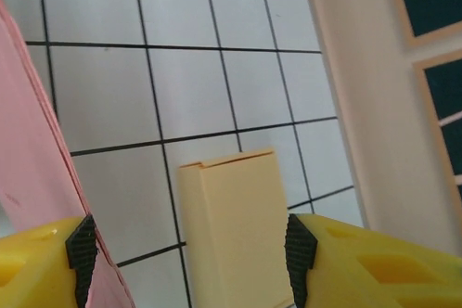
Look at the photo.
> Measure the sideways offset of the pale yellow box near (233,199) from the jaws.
Roughly 4.5 cm right.
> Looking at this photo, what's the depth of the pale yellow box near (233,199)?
I'd say 34.3 cm.
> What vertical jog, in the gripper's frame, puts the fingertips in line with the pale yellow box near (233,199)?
Move the gripper 16.4 cm down.
